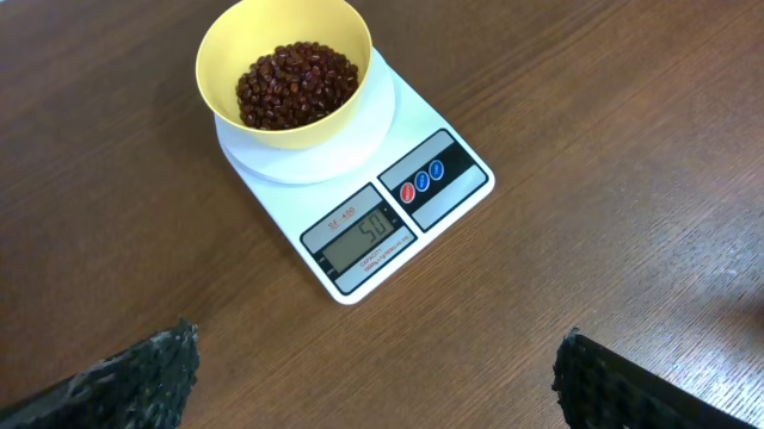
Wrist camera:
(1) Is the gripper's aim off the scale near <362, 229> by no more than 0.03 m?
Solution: no
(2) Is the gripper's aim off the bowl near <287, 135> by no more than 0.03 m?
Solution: no
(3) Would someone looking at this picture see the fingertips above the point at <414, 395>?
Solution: yes
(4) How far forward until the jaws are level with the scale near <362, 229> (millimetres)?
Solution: 181 mm
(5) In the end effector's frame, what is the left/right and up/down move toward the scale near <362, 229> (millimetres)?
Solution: 15 mm to the left / 63 mm down
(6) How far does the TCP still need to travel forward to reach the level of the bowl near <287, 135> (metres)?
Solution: 0.169 m
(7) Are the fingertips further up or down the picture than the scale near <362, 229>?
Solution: down
